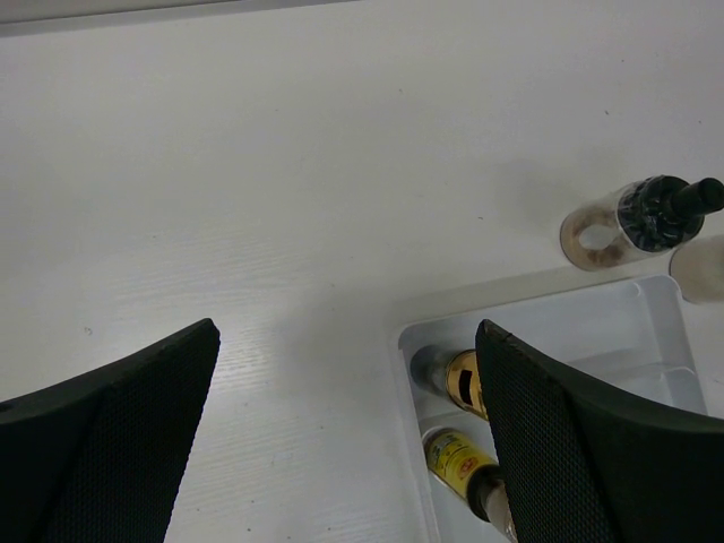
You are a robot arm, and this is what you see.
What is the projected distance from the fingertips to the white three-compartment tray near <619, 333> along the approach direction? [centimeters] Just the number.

15.1

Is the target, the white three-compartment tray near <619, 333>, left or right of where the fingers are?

right

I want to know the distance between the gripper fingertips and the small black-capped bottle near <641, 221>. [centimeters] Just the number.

29.4

